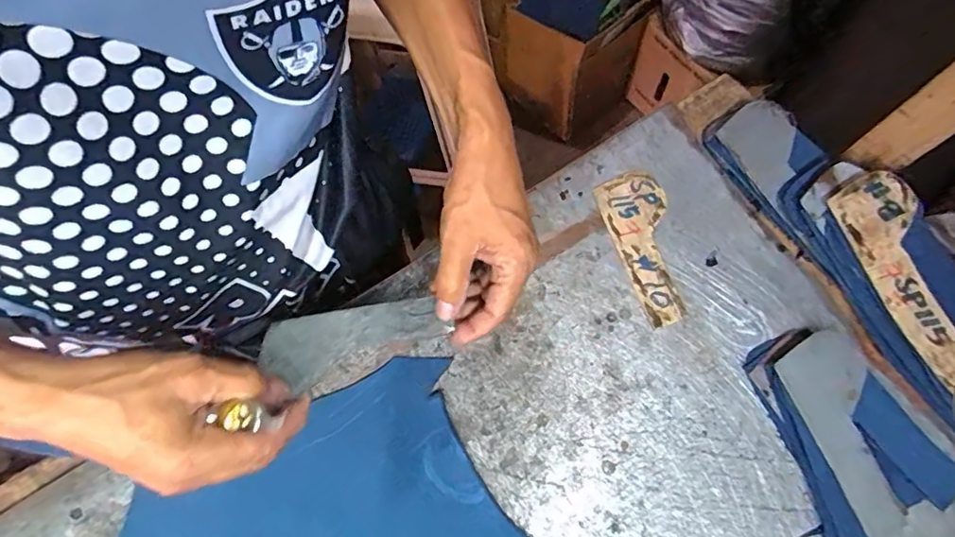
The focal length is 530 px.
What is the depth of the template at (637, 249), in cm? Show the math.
Endpoints: (620, 174), (683, 316)
Real size ≈ 12.8 cm
Size in pixels = √((683 - 620)² + (316 - 174)²) = 155 px
Distance = focal length × real size / size in pixels = 530 × 12.8 / 155 = 43.8 cm
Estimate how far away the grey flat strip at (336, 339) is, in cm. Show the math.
Endpoints: (261, 371), (434, 298)
Real size ≈ 12.7 cm
Size in pixels = √((434 - 261)² + (371 - 298)²) = 188 px
Distance = focal length × real size / size in pixels = 530 × 12.7 / 188 = 35.8 cm
